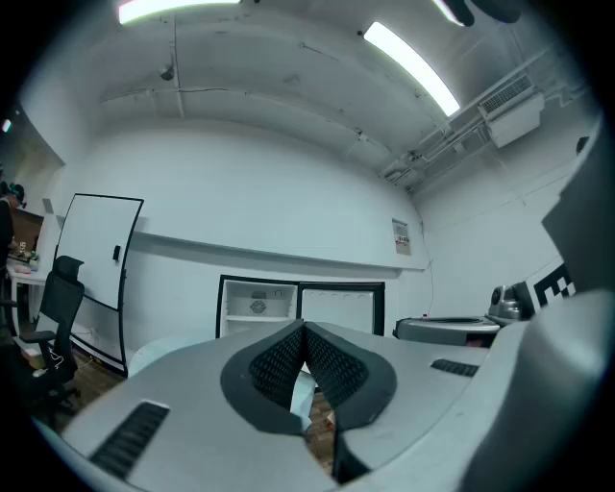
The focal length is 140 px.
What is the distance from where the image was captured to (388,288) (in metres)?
1.80

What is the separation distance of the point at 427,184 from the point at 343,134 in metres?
1.90

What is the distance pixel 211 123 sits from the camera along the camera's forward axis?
1.37 metres

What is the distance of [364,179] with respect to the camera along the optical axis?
2027 mm

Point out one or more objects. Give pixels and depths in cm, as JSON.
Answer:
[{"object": "fridge", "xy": [257, 307], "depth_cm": 85.8}]

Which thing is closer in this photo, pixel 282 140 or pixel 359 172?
pixel 282 140

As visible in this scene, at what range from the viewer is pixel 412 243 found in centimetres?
210.2

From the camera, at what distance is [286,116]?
1.46 m

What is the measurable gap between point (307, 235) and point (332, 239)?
294 millimetres

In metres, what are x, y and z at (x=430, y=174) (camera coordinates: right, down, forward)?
(2.239, -1.317, 2.033)

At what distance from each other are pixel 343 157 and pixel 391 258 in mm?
1605

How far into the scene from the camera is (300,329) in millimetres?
100

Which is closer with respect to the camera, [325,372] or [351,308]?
[325,372]

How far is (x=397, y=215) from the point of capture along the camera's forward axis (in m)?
2.10

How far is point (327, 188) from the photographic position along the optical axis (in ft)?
5.51

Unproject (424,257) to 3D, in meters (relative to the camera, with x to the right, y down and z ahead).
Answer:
(2.060, 0.193, 2.164)

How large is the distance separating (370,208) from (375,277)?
94.1 cm

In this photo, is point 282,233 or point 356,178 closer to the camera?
point 282,233
